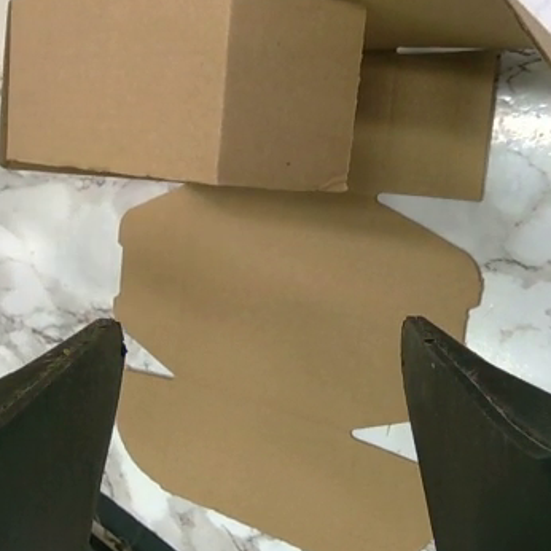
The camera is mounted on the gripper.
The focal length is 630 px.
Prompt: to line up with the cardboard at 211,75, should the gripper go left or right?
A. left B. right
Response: A

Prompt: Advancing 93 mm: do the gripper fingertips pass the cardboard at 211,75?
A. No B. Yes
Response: B

